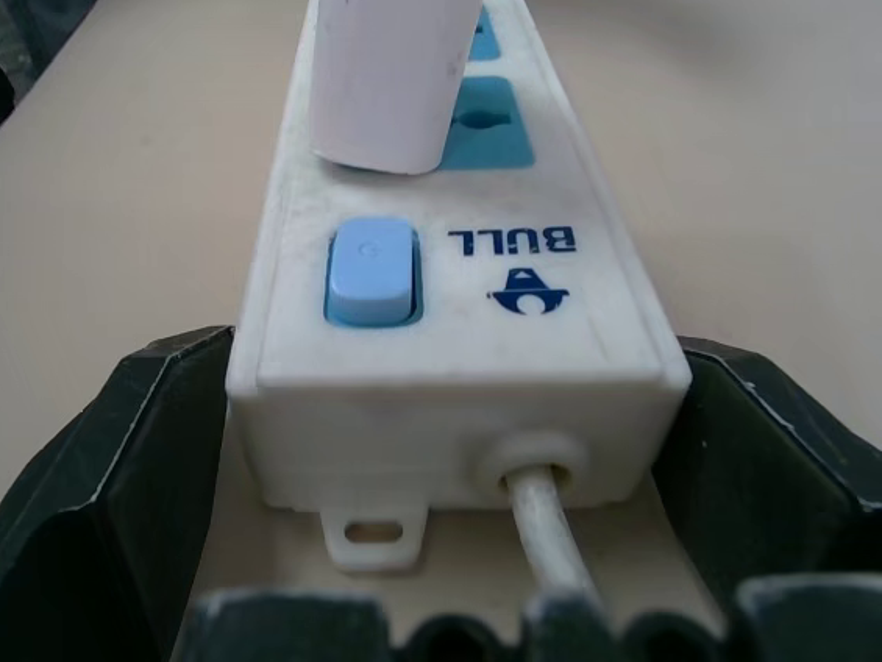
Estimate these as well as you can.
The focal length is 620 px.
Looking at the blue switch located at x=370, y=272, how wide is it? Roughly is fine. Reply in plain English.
The blue switch located at x=370, y=272: about 11 mm.
